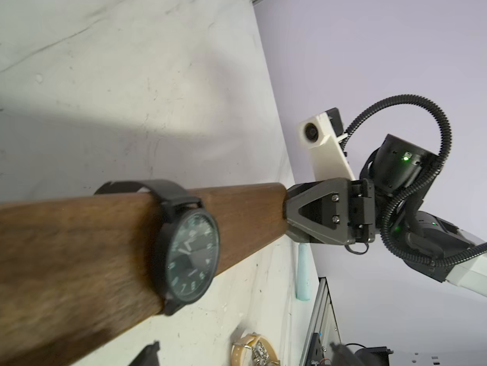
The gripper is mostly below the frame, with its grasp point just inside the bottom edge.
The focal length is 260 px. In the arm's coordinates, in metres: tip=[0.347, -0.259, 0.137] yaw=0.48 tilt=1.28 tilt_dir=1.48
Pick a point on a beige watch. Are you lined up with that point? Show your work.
Beige watch: pixel (256, 365)
Where the gripper would land, going straight down: (61, 358)
Gap right in the picture: about 0.243 m
Gap up in the picture: about -0.010 m
Picture right, in the arm's axes = (cos(yaw), sin(yaw)) = (cos(0.48), sin(0.48)) = (0.887, 0.462)
Picture up, in the arm's axes = (-sin(yaw), cos(yaw)) = (-0.462, 0.887)
Move = gap right * picture right + gap up * picture up = 0.243 * (0.887, 0.462) + (-0.010) * (-0.462, 0.887) = (0.220, 0.103) m
Target = tip + move = (0.347, -0.259) + (0.220, 0.103) = (0.567, -0.156) m
Distance to move = sqrt(0.220^2 + 0.103^2) = 0.243 m
Lined up (within 0.02 m)? 0.243 >= 0.02, so no
